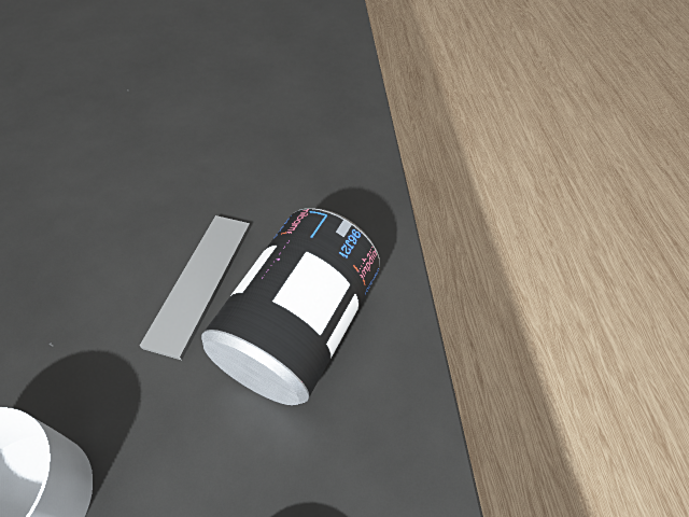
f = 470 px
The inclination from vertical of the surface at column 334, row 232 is 77 deg.
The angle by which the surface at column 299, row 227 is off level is 22 deg.
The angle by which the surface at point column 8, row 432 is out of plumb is 1 deg.
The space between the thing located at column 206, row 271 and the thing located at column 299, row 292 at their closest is 0.032 m.
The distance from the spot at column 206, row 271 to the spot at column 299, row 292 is 0.119 m.
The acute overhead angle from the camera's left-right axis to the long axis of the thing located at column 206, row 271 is 74 deg.
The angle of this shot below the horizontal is 54 deg.
